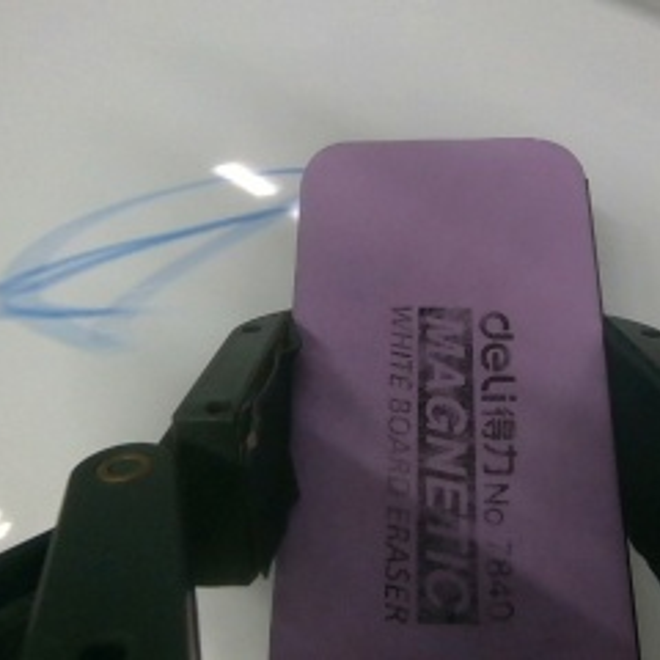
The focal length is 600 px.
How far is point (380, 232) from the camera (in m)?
0.090
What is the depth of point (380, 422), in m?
0.082
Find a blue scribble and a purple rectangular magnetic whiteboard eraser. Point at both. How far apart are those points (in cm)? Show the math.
Blue scribble: at (48, 268), depth: about 13.4 cm
Purple rectangular magnetic whiteboard eraser: at (452, 559), depth: about 7.7 cm
Offset in the image plane: about 9.5 cm
Depth offset = 13.4 - 7.7 = 5.7 cm
Total distance = sqrt(offset in the image plane^2 + depth offset^2) = sqrt(9.5^2 + 5.7^2) = 11.1 cm
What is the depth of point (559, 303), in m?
0.086
